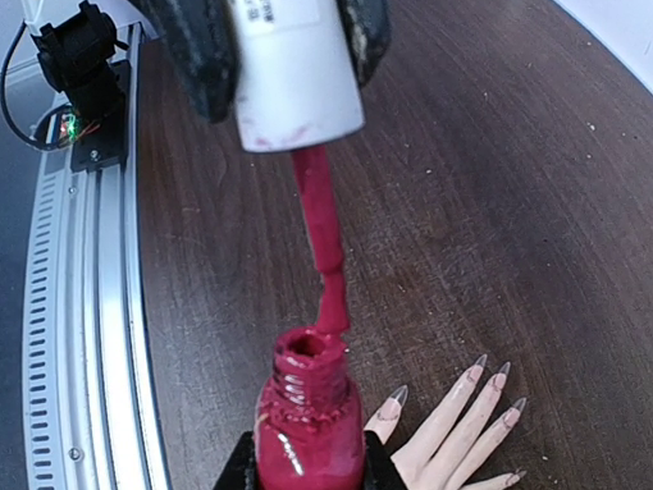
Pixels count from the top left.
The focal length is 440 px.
[INFO] farther from camera (the surface at 619,146 vs the surface at 603,344): the surface at 619,146
[INFO] the surface at 557,127 range from camera: 45cm
[INFO] the surface at 182,160 camera range: 43cm
[INFO] sensor-to-surface at 581,42 distance: 55cm
